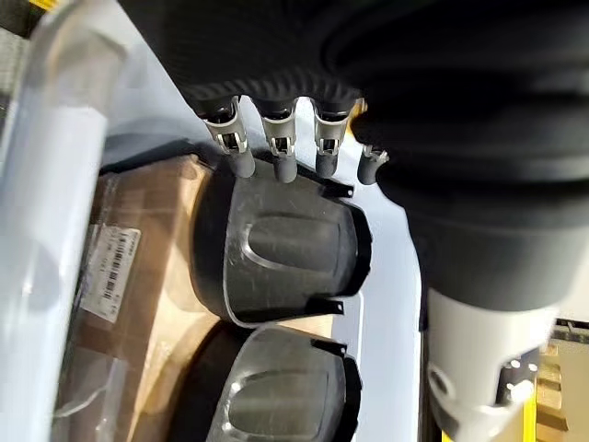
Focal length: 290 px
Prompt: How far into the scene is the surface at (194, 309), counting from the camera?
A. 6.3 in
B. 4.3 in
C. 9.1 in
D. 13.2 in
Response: C.

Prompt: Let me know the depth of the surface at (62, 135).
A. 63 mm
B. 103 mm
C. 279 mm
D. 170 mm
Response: B.

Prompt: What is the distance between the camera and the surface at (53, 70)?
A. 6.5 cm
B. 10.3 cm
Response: B.

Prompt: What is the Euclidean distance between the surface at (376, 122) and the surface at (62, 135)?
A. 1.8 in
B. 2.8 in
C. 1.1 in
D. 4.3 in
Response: D.

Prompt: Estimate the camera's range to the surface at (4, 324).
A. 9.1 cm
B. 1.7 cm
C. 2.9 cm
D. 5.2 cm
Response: A.

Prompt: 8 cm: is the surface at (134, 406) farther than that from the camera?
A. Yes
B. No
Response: A.

